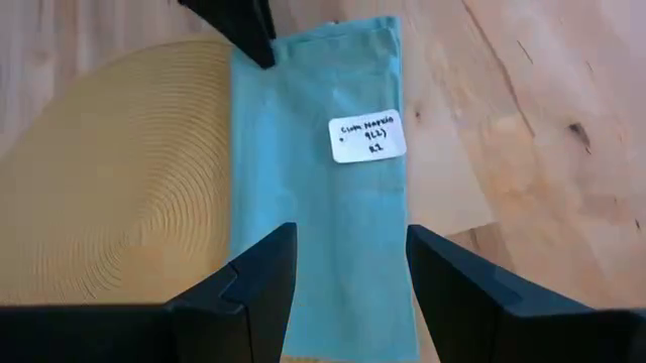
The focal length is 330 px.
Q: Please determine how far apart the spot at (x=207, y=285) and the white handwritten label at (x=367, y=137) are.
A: Roughly 18.8cm in a straight line.
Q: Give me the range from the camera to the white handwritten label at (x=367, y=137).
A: Approximately 23.6cm.
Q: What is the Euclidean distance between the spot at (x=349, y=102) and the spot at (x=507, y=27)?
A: 12.9cm
